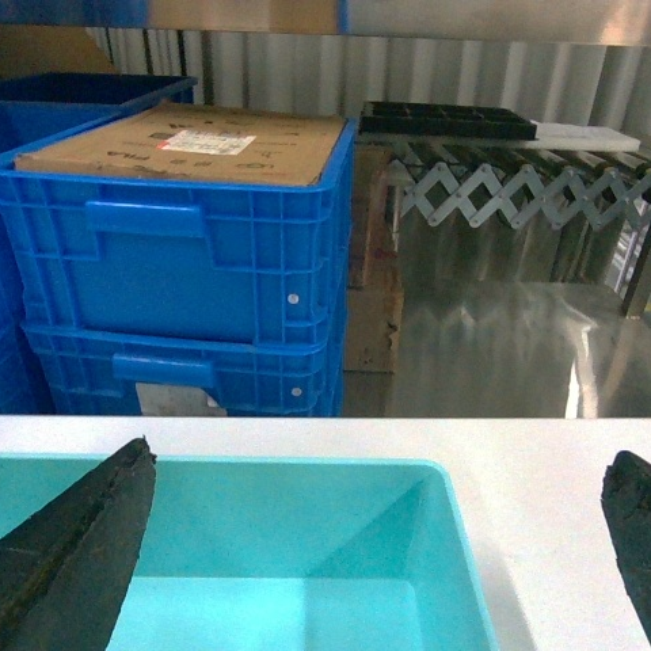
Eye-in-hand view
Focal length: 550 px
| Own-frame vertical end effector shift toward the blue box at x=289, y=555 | down |
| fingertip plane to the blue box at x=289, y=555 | 0.160 m |
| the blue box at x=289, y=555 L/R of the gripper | left |
